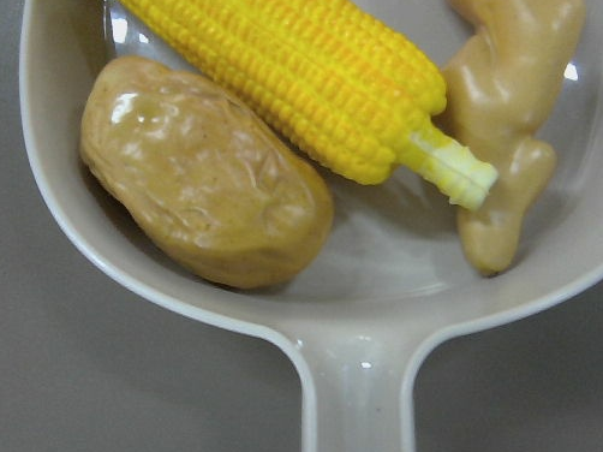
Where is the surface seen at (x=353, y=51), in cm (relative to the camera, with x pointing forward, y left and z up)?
(18.2, -1.7, 5.7)

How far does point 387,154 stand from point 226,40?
0.217 ft

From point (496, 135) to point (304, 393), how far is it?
0.109 metres

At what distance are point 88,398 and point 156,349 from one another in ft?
0.109

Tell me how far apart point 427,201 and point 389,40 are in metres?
0.061

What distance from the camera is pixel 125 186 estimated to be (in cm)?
17.3

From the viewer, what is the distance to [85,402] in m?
0.222

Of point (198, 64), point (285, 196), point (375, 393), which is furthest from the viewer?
point (198, 64)

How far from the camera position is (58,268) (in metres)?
0.227

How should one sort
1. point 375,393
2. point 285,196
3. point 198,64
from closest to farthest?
point 375,393 → point 285,196 → point 198,64

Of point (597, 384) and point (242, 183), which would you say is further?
point (597, 384)

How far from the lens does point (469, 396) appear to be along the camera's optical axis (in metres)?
0.219

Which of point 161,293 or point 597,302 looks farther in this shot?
point 597,302

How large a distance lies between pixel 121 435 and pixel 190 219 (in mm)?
106

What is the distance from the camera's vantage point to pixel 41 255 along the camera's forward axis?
0.228m

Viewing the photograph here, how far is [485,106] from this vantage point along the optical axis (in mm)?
191

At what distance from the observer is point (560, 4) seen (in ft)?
0.611

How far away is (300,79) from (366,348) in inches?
3.49

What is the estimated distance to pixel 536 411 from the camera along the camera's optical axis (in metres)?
0.217

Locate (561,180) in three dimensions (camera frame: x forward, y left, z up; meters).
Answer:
(0.216, -0.101, 0.018)

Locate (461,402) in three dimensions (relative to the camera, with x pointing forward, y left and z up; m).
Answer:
(0.218, -0.064, -0.070)

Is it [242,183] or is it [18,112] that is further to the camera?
[18,112]

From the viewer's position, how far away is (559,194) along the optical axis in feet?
0.703
